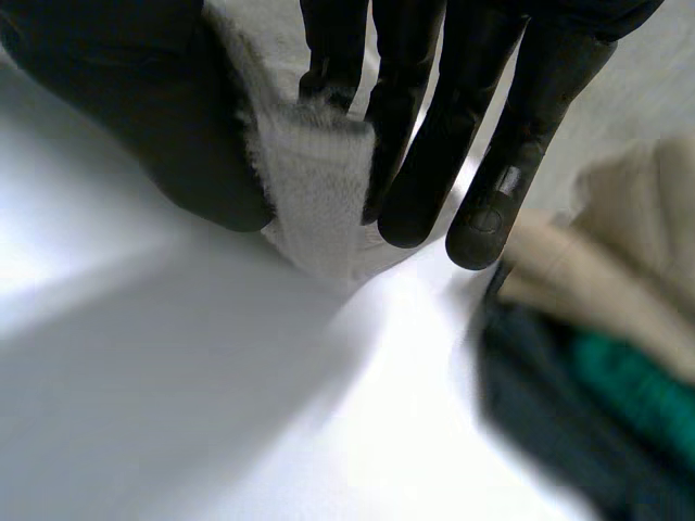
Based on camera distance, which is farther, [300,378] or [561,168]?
[561,168]

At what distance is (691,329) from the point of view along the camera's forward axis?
185 millimetres

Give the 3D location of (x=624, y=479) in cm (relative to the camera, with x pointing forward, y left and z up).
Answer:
(21.3, -14.1, -11.2)

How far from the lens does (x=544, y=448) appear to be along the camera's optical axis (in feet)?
0.757

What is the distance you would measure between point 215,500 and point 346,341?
4.17 inches

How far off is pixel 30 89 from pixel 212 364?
5.97 inches

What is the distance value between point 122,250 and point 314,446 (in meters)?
0.112

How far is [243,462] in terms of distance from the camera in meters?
0.149

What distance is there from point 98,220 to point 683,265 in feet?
0.805

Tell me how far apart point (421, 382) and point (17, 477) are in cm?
18.7

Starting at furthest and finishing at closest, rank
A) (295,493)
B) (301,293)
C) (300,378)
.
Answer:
1. (301,293)
2. (300,378)
3. (295,493)

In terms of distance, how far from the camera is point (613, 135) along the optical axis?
536 millimetres

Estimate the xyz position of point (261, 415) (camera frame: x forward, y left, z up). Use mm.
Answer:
(166, 32, -62)

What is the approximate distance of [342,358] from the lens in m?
0.216

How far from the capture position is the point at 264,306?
0.204 meters

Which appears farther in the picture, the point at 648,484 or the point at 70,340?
the point at 648,484

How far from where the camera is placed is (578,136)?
1.815 ft

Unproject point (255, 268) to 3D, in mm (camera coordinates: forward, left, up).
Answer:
(217, 45, -6)

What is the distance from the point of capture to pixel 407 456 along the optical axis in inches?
7.90

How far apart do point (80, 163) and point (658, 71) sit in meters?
0.604

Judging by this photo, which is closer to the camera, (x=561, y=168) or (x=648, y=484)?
(x=648, y=484)

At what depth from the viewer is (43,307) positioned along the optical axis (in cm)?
14.0

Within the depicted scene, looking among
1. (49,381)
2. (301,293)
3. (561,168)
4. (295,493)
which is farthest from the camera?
(561,168)
